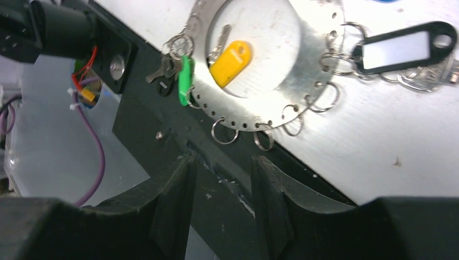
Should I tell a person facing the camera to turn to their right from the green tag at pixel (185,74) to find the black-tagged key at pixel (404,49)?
no
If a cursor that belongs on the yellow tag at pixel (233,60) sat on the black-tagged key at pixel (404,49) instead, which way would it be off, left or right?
right
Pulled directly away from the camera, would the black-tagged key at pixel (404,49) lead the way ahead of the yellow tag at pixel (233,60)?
no
